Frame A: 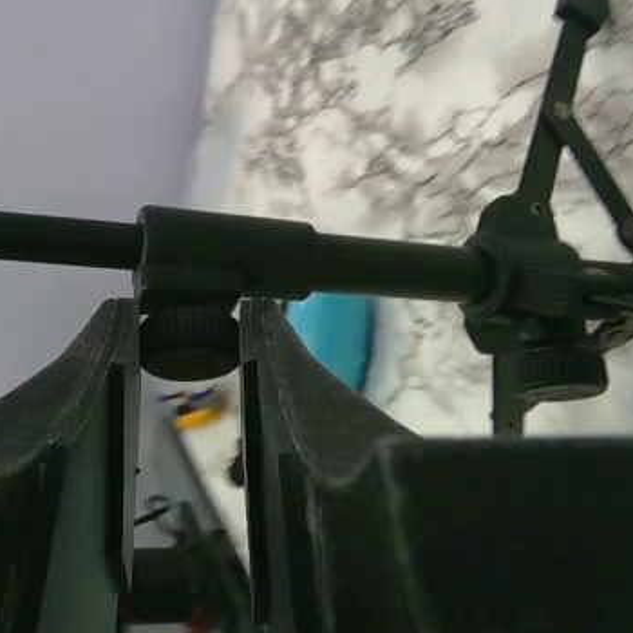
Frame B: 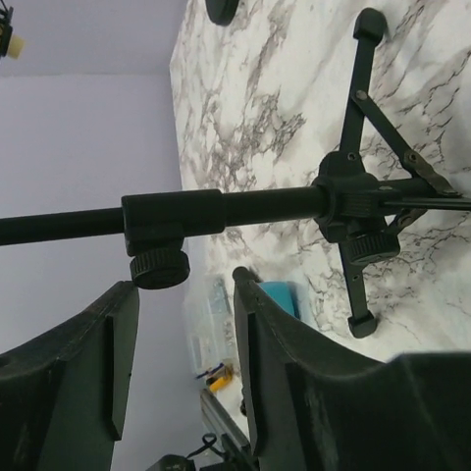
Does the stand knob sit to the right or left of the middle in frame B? Left
